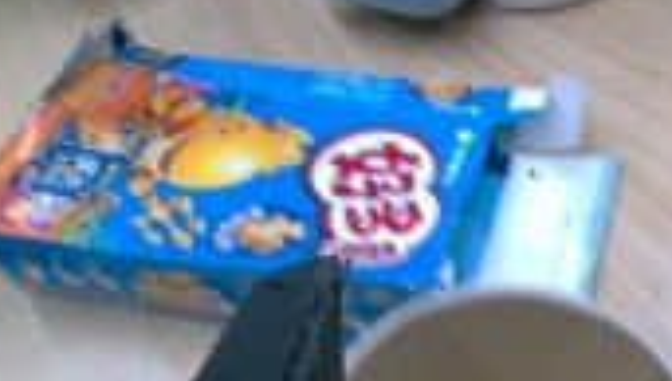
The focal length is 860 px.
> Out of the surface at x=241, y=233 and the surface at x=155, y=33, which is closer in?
the surface at x=241, y=233
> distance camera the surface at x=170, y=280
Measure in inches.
10.4 in
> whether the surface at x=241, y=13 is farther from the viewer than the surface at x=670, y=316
yes
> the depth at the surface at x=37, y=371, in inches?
11.2 in
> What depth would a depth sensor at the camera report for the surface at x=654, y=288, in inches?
10.0 in
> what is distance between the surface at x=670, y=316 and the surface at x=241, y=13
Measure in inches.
9.1 in
